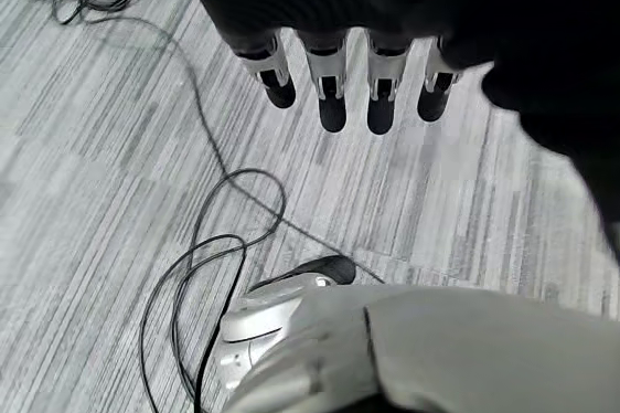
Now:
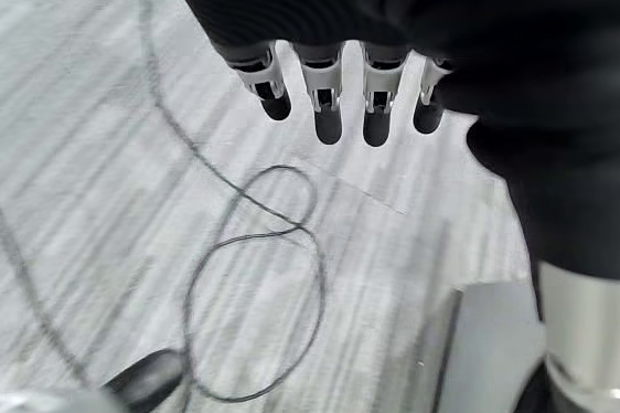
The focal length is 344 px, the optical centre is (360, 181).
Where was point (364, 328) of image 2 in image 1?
out of view
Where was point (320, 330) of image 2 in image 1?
out of view
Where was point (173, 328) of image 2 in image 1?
out of view
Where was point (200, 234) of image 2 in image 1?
hidden
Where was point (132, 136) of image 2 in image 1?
[208, 277]
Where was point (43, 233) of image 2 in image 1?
[145, 396]
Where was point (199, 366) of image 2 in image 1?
out of view
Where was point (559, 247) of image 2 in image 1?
on the gripper
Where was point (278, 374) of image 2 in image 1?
out of view
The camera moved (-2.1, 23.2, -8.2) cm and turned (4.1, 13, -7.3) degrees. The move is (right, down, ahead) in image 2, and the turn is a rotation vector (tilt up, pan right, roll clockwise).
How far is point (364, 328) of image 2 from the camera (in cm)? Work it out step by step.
Same point in image 1: out of view, so can't triangulate
Depth by eye ≈ 62.8 cm
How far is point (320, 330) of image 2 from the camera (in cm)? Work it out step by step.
Same point in image 1: out of view, so can't triangulate
Depth by eye ≈ 59.4 cm
